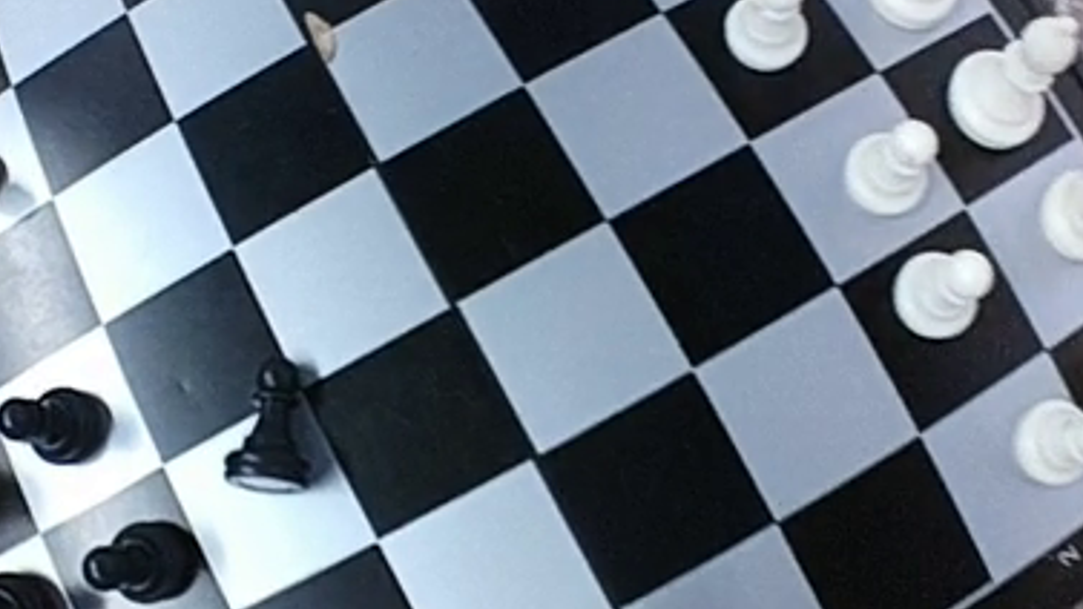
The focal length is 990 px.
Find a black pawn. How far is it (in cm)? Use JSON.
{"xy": [271, 466], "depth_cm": 17.1}
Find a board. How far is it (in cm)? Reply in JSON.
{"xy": [360, 93], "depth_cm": 19.2}
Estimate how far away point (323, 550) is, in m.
0.177
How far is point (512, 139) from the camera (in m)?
0.185
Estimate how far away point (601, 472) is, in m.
0.172
